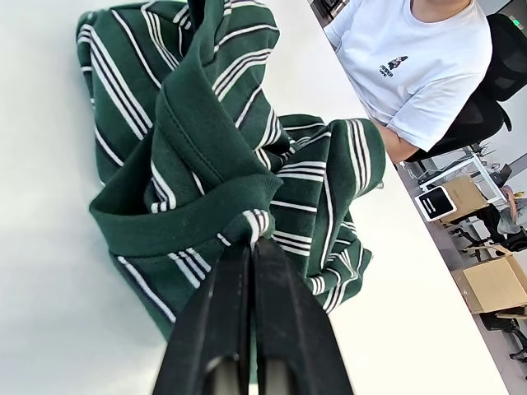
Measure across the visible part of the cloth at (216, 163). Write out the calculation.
Physical size ≈ 16.0 cm
Edge pixels: (98, 173), (383, 151)
Size in pixels = √((383 - 98)² + (173 - 151)²) = 286 px
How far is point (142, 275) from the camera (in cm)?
10.9
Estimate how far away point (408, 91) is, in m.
0.710
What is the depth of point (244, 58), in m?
0.156
